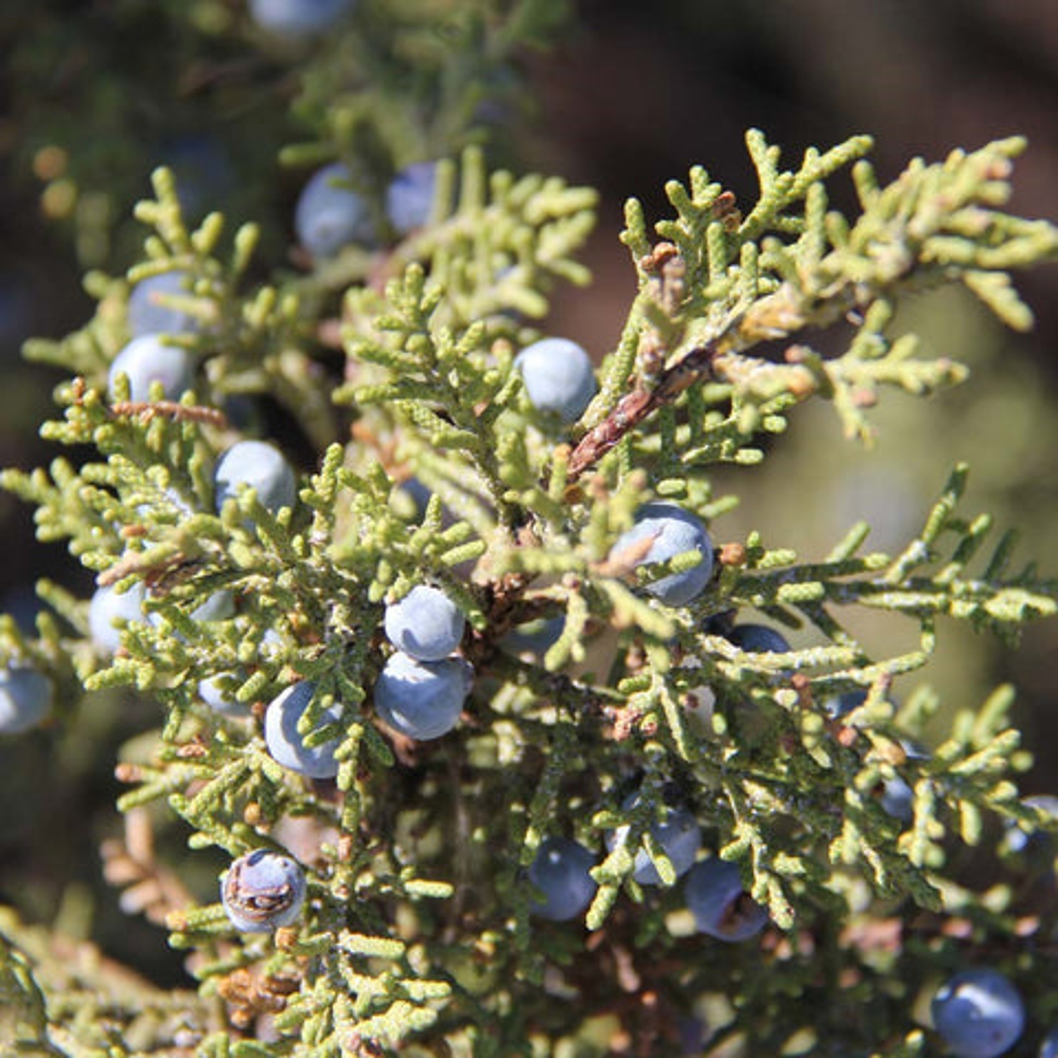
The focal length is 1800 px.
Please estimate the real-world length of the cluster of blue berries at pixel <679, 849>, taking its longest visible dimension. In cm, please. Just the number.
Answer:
2.2
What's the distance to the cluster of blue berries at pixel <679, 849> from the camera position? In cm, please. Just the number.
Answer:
15.9
